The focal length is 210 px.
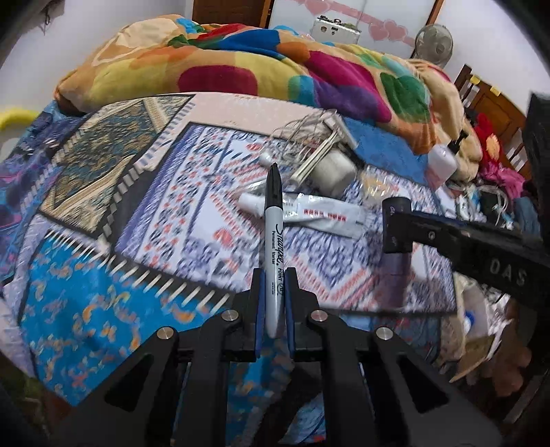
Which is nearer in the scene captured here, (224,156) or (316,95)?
(224,156)

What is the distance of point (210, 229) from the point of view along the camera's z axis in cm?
15.3

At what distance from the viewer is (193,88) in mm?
286

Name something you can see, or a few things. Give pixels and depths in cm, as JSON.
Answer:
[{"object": "bed", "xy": [103, 192], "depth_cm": 15.1}]

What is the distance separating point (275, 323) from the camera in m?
0.10

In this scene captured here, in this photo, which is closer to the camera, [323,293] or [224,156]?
[323,293]

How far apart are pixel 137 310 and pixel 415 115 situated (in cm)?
53.5

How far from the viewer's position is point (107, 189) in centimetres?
15.4

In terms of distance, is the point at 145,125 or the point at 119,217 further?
the point at 145,125

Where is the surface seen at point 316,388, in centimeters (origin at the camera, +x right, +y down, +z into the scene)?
(2.8, 11.3, 10.8)

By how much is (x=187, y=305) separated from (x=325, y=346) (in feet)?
0.31

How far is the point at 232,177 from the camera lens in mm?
183

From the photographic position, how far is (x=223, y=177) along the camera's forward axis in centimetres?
18.1

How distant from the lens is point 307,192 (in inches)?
7.42

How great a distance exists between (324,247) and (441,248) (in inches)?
3.60

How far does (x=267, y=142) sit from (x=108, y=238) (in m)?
0.18

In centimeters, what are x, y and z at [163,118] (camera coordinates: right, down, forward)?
(-14.6, -13.4, 22.2)

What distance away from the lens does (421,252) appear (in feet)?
0.58
